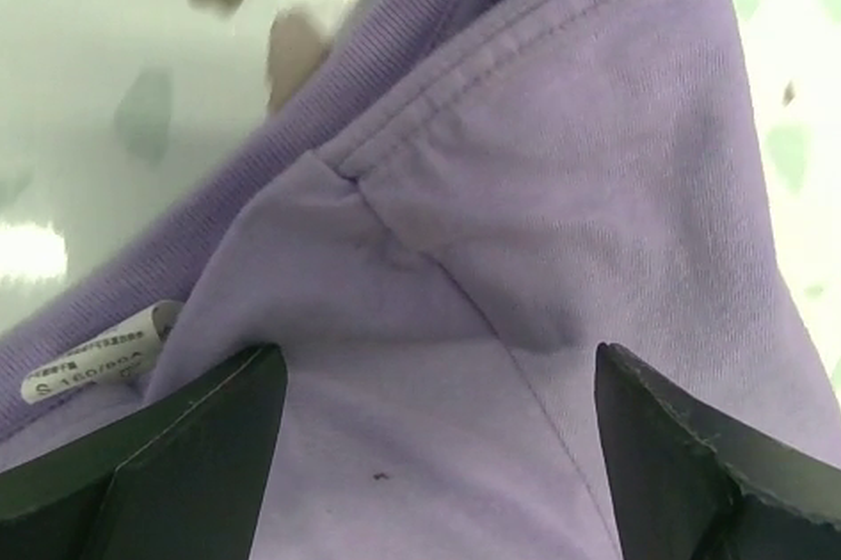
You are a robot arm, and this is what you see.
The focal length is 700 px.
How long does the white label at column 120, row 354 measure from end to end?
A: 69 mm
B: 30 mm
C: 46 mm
B

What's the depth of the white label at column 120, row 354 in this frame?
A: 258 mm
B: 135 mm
B

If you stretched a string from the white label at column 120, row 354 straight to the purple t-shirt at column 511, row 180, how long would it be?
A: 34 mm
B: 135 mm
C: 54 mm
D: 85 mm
D

